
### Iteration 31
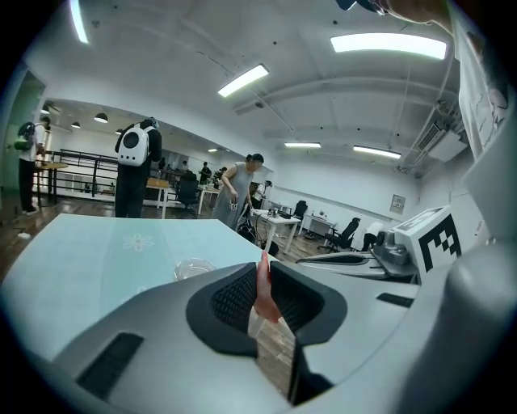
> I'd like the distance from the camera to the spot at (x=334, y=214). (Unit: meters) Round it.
That's 3.9 metres.

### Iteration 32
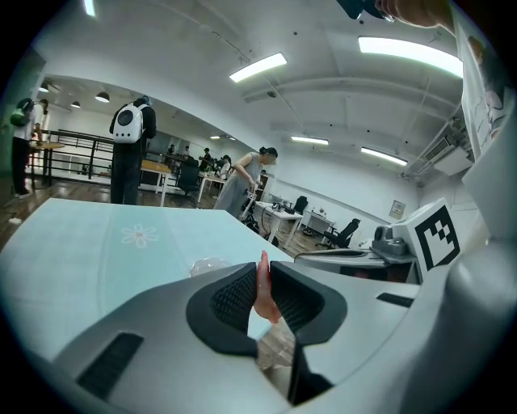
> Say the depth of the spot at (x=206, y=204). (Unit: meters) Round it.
Depth: 3.0 metres.
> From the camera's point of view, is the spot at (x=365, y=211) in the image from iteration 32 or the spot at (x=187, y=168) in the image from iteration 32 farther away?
The spot at (x=365, y=211) in the image from iteration 32.
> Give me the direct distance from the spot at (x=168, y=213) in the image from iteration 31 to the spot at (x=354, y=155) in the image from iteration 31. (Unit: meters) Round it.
5.6 metres or so.
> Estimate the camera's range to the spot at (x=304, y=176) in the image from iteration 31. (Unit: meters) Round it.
Approximately 4.6 metres.
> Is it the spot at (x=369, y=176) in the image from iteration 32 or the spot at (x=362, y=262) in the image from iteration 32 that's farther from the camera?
My answer is the spot at (x=369, y=176) in the image from iteration 32.
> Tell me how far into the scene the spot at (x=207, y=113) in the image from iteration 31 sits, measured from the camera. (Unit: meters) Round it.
Close to 2.7 metres.
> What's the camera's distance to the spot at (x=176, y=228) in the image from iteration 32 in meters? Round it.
Somewhere near 0.5 metres.
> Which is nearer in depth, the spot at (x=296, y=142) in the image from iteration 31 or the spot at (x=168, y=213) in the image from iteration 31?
The closer one is the spot at (x=168, y=213) in the image from iteration 31.
